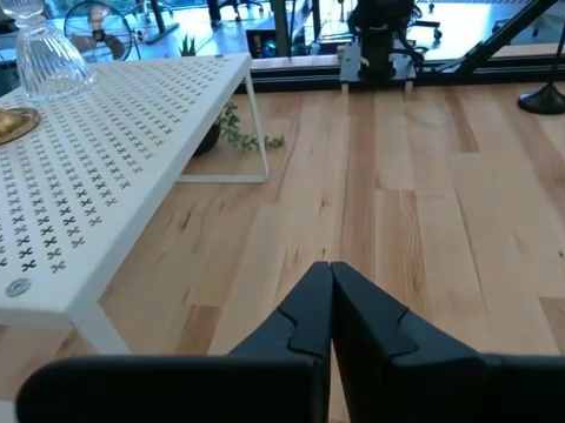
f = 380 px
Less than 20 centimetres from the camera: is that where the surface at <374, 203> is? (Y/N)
N
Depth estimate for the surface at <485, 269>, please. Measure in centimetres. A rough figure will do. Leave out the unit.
34
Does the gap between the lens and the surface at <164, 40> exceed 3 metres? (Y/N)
Y
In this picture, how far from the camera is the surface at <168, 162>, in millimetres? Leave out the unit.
243
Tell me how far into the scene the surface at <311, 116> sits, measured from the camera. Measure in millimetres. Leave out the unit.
621
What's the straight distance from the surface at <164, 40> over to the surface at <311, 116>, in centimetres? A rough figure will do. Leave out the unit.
369
